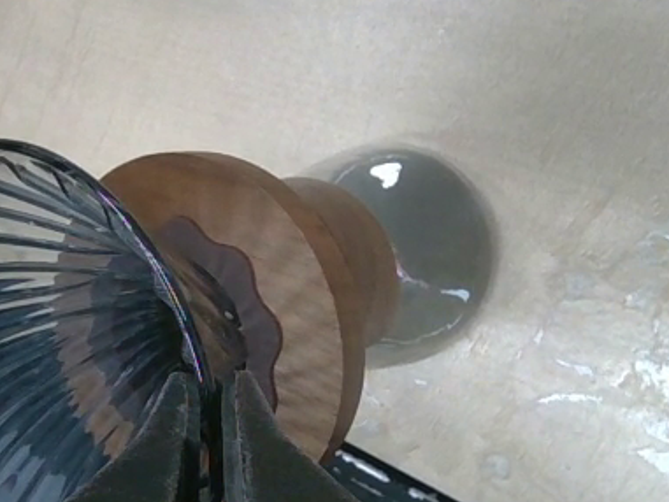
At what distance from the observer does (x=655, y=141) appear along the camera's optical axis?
27.7 centimetres

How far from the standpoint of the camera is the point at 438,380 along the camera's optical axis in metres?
0.323

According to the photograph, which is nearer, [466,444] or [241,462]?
[241,462]

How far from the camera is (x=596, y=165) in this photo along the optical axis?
28.6 cm

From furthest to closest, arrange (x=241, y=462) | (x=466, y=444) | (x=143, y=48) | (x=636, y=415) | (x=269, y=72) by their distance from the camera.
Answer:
(x=143, y=48) > (x=269, y=72) > (x=466, y=444) > (x=636, y=415) > (x=241, y=462)

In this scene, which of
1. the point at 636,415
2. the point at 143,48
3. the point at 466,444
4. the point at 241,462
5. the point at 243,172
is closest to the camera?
the point at 241,462

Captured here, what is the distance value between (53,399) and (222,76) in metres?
0.205

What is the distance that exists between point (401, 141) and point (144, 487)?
9.79 inches

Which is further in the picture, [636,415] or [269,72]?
[269,72]

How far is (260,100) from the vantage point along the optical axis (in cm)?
34.6

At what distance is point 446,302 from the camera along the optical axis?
0.318m

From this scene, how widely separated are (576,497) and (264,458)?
24.1cm

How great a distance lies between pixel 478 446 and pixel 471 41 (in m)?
0.160

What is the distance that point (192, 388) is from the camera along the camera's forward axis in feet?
0.428

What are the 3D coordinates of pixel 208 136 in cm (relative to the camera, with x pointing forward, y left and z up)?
(36.2, 6.1, 5.4)

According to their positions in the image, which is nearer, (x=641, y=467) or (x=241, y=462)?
(x=241, y=462)

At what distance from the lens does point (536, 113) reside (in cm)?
29.3

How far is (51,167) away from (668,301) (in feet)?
0.711

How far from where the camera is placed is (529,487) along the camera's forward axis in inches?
12.26

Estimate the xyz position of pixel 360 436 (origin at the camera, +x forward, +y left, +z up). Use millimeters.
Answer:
(344, -11, -84)

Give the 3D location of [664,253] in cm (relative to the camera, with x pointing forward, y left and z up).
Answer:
(28.0, -11.1, -0.2)

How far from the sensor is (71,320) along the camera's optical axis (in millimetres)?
187

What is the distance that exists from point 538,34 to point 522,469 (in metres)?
0.165
